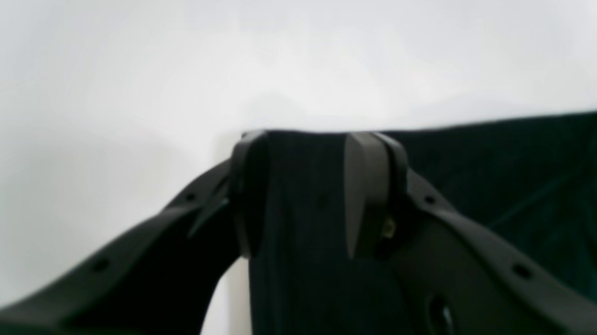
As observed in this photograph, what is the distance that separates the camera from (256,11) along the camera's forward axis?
0.800ft

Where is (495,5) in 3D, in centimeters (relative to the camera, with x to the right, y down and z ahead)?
(17.0, -13.9, 24.4)

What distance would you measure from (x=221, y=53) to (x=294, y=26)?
0.207 ft

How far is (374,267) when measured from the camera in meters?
0.184

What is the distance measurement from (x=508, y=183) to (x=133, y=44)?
299 millimetres

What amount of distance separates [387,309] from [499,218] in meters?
0.099

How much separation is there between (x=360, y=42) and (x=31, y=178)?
25.8 centimetres

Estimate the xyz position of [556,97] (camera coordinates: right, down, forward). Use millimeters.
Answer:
(201, -55, 218)

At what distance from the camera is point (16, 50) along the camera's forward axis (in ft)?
0.778

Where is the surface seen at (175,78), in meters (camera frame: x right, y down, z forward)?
(-0.093, -0.067, 0.227)

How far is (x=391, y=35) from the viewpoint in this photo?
0.774 feet

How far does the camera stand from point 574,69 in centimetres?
22.5

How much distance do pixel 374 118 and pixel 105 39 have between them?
219 millimetres

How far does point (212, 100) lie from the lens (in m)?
0.221

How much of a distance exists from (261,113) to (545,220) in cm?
21.2

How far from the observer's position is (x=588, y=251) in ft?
0.604

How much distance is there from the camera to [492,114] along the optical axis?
8.41 inches

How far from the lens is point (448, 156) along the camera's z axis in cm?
20.5
